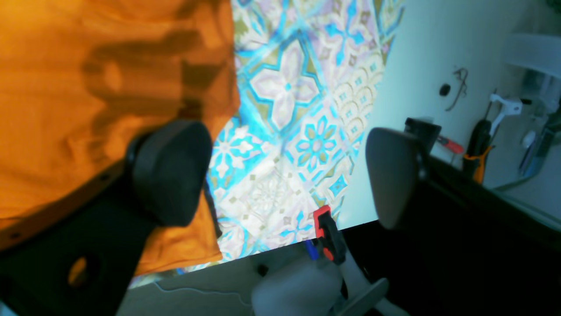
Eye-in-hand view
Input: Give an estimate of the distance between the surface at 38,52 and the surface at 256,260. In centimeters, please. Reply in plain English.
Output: Straight-line distance, the surface at 38,52 to the surface at 256,260: 135.9 centimeters.
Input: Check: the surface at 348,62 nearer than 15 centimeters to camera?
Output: no
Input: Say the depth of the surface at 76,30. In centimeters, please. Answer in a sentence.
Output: Along the camera's viewing axis, the surface at 76,30 is 15.5 centimeters out.
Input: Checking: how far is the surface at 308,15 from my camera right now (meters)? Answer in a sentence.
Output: The camera sees the surface at 308,15 at a depth of 0.235 meters.
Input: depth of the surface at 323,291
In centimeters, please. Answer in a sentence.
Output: The surface at 323,291 lies at roughly 100.4 centimeters from the camera.
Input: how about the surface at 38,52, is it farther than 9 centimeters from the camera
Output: yes
